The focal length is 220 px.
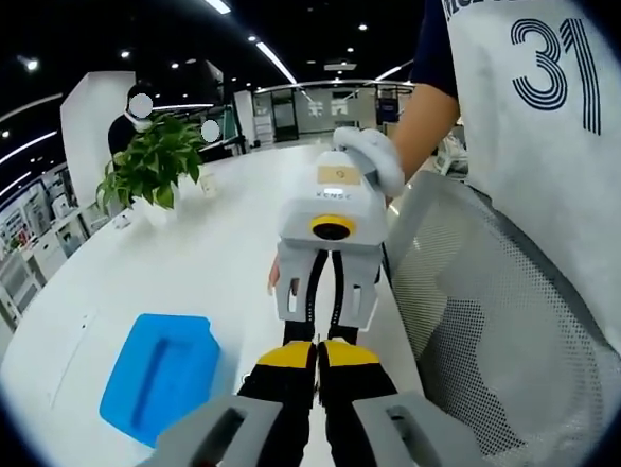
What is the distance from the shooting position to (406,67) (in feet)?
13.83

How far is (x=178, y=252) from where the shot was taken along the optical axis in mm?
462

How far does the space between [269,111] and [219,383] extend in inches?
261.29

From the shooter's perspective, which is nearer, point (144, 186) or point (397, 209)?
point (397, 209)

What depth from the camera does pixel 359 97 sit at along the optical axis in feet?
17.57

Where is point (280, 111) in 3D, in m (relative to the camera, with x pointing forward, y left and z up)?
(5.659, 0.867, 3.443)

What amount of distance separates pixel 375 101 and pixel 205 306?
21.658 feet

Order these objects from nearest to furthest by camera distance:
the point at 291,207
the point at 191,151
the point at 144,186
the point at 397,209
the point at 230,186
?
1. the point at 291,207
2. the point at 397,209
3. the point at 144,186
4. the point at 191,151
5. the point at 230,186

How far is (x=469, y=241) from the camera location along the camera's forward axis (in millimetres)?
225

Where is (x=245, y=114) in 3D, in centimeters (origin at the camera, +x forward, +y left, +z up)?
(554.3, 185.8, 339.6)

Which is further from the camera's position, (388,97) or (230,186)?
(388,97)

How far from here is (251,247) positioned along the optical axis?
0.44m

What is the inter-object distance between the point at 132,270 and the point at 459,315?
2.111ft

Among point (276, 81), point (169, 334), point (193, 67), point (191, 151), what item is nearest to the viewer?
point (169, 334)

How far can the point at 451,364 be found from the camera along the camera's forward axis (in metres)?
0.18

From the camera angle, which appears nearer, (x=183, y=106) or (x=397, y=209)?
(x=397, y=209)

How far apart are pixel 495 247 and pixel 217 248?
0.48 meters

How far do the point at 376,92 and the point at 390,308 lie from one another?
6546 millimetres

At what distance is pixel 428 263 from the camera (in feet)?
0.94

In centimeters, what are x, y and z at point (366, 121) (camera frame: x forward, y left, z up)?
(562.9, -154.5, 316.5)

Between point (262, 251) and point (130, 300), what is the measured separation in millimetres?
296

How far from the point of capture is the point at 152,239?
0.54 metres

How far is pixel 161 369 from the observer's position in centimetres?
20.2
